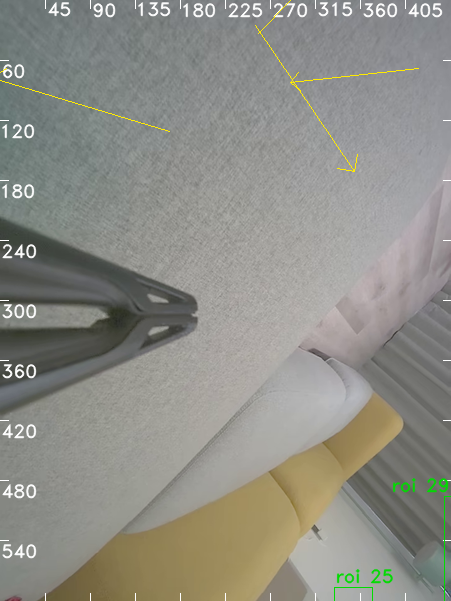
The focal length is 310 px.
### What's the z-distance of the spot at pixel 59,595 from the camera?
66.7 centimeters

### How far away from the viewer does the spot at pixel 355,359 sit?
287.1 centimeters

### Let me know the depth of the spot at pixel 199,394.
30.1 centimeters

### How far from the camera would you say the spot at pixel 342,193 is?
24.6 centimeters

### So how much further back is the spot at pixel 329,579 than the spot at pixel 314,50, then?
155.5 centimeters

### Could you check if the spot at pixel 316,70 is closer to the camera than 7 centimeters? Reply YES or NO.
NO

